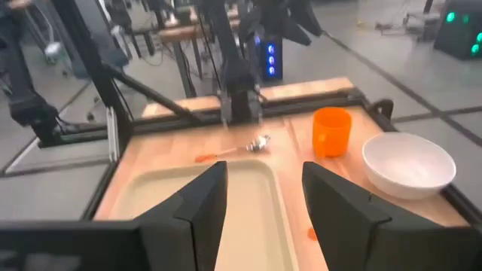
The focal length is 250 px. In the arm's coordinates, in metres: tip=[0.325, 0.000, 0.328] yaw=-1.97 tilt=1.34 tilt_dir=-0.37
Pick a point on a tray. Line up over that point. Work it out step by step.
Tray: pixel (248, 203)
Spot straight below the gripper: below the image
Error right in the image ≈ -0.033 m
Error up in the image ≈ 0.261 m
Image right, in the arm's axes = (cos(yaw), sin(yaw)) = (cos(-1.97), sin(-1.97)) = (-0.389, -0.921)
Image up, in the arm's axes = (-sin(yaw), cos(yaw)) = (0.921, -0.389)
Move = error right × image right + error up × image up = -0.033 × (-0.389, -0.921) + 0.261 × (0.921, -0.389) = (0.253, -0.071) m
Target = tip + move = (0.325, 0.000) + (0.253, -0.071) = (0.578, -0.071) m
Length of the move = √(0.253² + (-0.071)²) = 0.263 m
Lined up before moving (within 0.02 m)? 0.263 ≥ 0.02, so no
